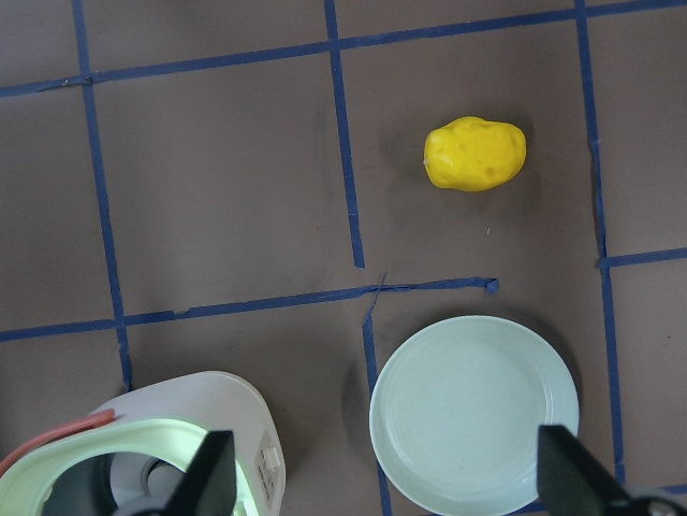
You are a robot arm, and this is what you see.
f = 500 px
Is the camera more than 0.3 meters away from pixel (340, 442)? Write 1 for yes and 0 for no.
1
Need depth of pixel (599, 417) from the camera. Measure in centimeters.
Estimated at 49.4 centimeters.
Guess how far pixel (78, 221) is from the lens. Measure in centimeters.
Depth: 49.0 centimeters.
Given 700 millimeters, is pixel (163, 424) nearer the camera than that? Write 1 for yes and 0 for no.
1
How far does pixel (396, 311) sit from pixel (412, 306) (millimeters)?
The distance is about 16 millimeters.
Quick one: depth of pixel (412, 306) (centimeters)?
The depth is 49.2 centimeters.
